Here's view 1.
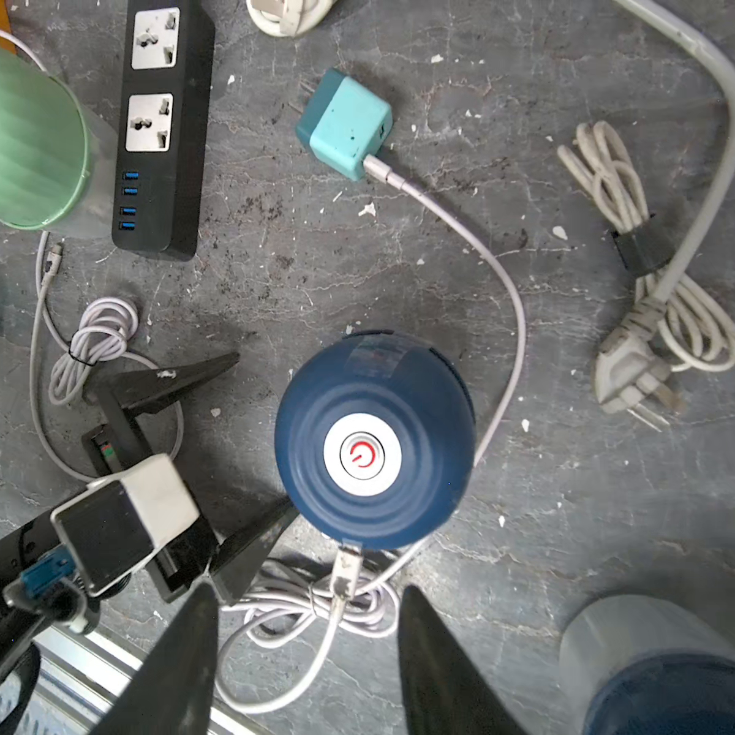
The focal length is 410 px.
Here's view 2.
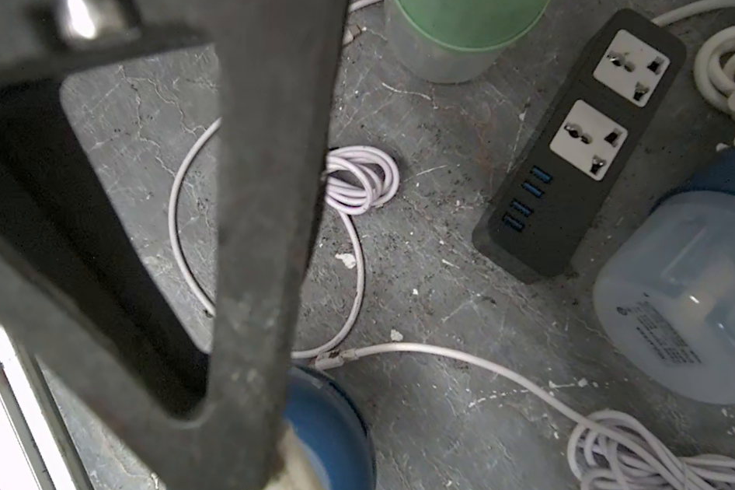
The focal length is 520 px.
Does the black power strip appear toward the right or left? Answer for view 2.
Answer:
right
